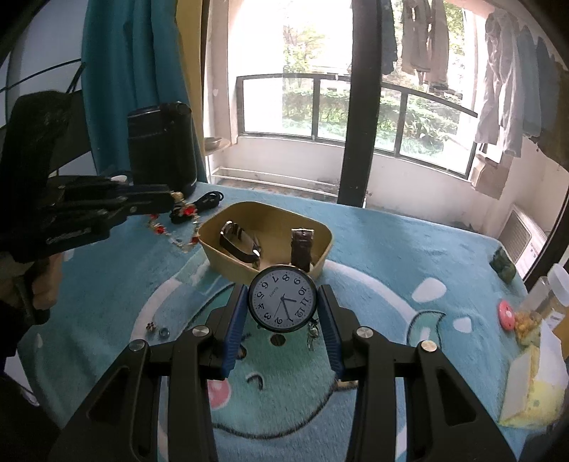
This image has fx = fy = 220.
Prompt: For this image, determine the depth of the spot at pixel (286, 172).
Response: About 1.97 m

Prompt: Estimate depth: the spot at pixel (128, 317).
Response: About 0.21 m

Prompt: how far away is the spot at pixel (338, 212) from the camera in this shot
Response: About 0.40 m

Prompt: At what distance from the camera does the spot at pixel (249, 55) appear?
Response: About 1.49 m

